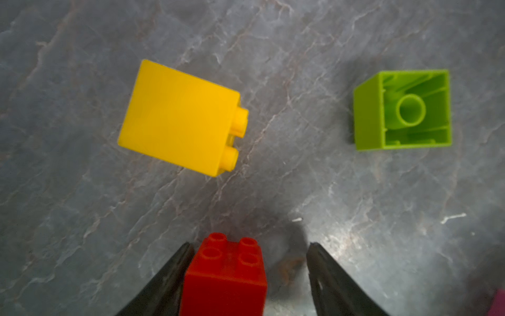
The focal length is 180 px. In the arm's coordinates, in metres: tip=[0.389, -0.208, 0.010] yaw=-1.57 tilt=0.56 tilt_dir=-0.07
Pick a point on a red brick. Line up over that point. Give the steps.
Red brick: pixel (224, 275)
Where the gripper would land: (251, 258)
Offset right in the image ≈ -0.011 m
Offset up in the image ≈ 0.007 m (measured parallel to the ground, though from here the point appears below the landing spot)
Image right, in the arm's axes = (cos(yaw), sin(yaw)) = (cos(-1.57), sin(-1.57)) = (0.001, -1.000)
Image up, in the arm's axes = (-sin(yaw), cos(yaw)) = (1.000, 0.001)
Move = offset right × image right + offset up × image up = -0.011 × (0.001, -1.000) + 0.007 × (1.000, 0.001) = (0.007, 0.011) m
New position = tip + move = (0.389, -0.208) + (0.007, 0.011) = (0.396, -0.197) m
Length of the move = √(0.007² + 0.011²) = 0.013 m
Lined up before moving (within 0.02 m)? 0.013 < 0.02, so yes
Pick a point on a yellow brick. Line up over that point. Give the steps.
Yellow brick: pixel (180, 117)
Where the gripper would land: (251, 258)
Offset right in the image ≈ -0.027 m
Offset up in the image ≈ 0.062 m
Image right, in the arm's axes = (cos(yaw), sin(yaw)) = (cos(-1.57), sin(-1.57)) = (0.001, -1.000)
Image up, in the arm's axes = (-sin(yaw), cos(yaw)) = (1.000, 0.001)
Move = offset right × image right + offset up × image up = -0.027 × (0.001, -1.000) + 0.062 × (1.000, 0.001) = (0.062, 0.027) m
New position = tip + move = (0.389, -0.208) + (0.062, 0.027) = (0.451, -0.181) m
Length of the move = √(0.062² + 0.027²) = 0.068 m
Lined up before moving (within 0.02 m)? 0.068 ≥ 0.02, so no
